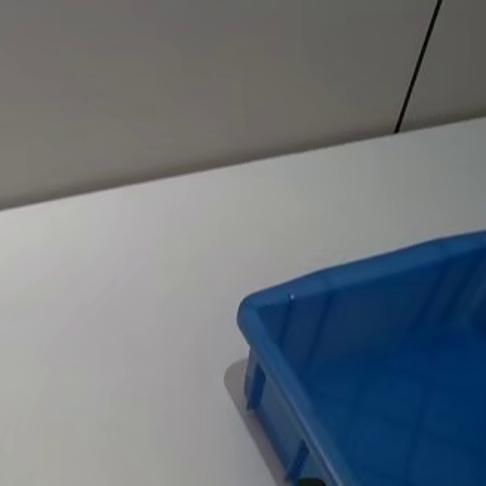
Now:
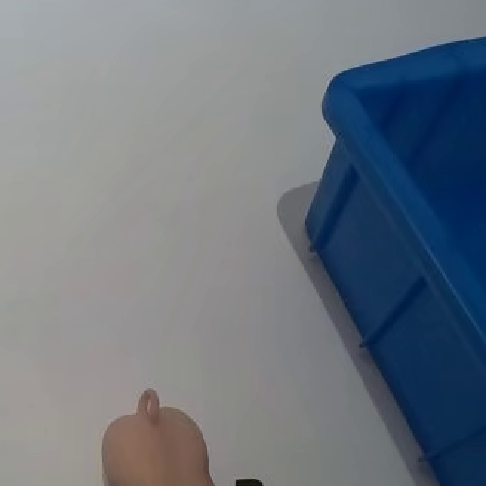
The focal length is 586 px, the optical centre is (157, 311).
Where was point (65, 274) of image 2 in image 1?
[68, 434]
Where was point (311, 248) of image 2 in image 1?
[248, 407]
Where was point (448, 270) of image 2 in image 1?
[312, 433]
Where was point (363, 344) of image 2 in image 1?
[288, 479]
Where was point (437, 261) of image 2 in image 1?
[305, 427]
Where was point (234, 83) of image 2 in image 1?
[193, 280]
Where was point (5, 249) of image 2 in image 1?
[24, 416]
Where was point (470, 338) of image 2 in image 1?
[327, 478]
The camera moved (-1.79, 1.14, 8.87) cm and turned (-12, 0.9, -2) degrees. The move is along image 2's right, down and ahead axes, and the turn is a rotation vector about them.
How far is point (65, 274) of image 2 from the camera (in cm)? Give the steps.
Match in image 1: (68, 434)
Lens distortion: small
With the camera's turn undone = (68, 434) rotated by (12, -0.9, 2) degrees = (58, 306)
Disparity in y = 306 - 274 = 32 px
Pixels from centre = 306 - 311 = -5 px
Depth = (focal length * move down - pixels from centre * move ahead) / disparity = (586 * 1.14 - (-5) * 8.87) / 32 = (668.04 - (-44.35)) / 32 = 712.39 / 32 = 22.3 cm
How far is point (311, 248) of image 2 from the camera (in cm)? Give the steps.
Match in image 1: (248, 407)
Lens distortion: small
With the camera's turn undone = (248, 407) rotated by (12, -0.9, 2) degrees = (236, 286)
Disparity in x = 236 - 311 = -75 px
Pixels from centre = 236 - 157 = 79 px
Depth = (focal length * move right - pixels from centre * move ahead) / disparity = (586 * (-1.79) - 79 * 8.87) / (-75) = (-1048.94 - 700.73) / (-75) = -1749.67 / (-75) = 23.3 cm
